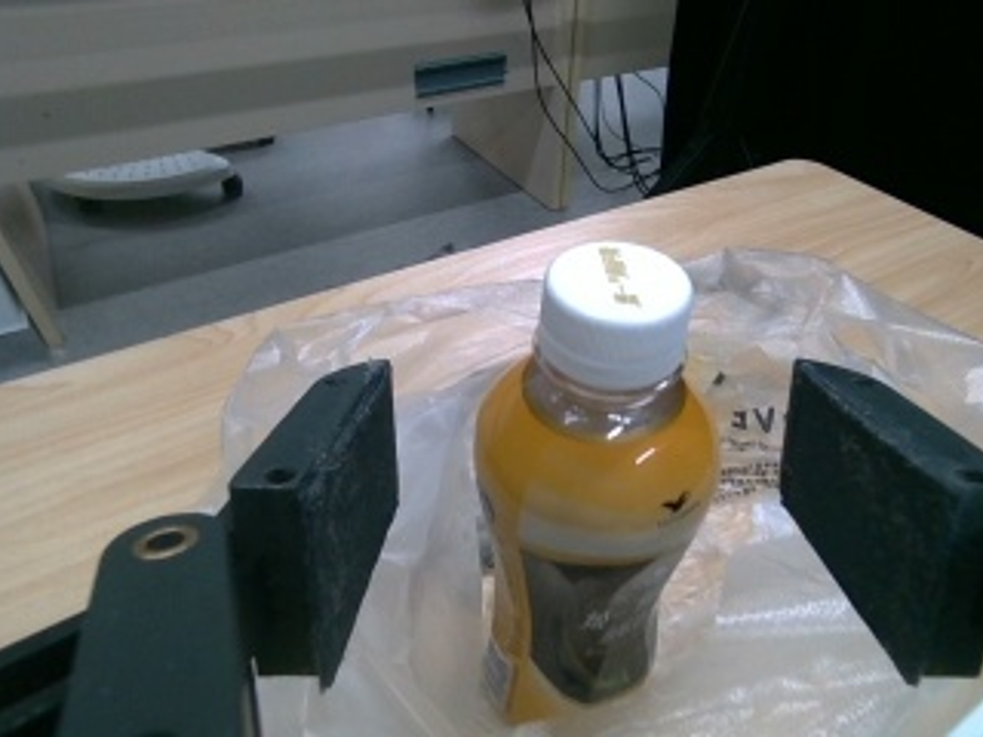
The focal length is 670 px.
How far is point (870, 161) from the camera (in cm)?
136.6
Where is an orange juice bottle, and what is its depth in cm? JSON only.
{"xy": [597, 492], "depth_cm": 13.8}
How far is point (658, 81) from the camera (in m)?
1.791
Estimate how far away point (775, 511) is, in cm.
28.4
